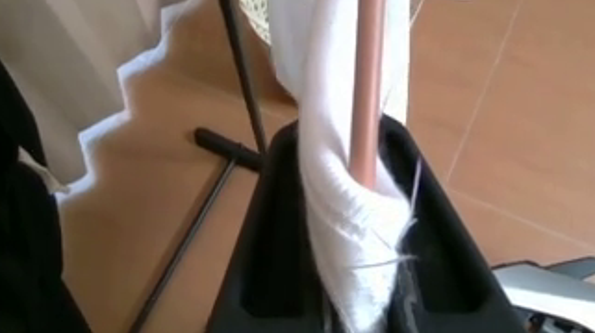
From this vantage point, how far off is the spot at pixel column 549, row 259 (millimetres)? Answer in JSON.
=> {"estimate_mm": 1365}
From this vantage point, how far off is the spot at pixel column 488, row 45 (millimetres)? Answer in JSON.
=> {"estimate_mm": 1581}
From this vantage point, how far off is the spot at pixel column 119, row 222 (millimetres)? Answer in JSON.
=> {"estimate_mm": 1461}
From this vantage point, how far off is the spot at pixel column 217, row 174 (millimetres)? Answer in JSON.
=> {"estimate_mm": 1486}
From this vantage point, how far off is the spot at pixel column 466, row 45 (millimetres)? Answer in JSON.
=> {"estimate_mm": 1587}
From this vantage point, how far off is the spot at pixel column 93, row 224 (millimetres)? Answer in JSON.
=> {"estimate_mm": 1466}
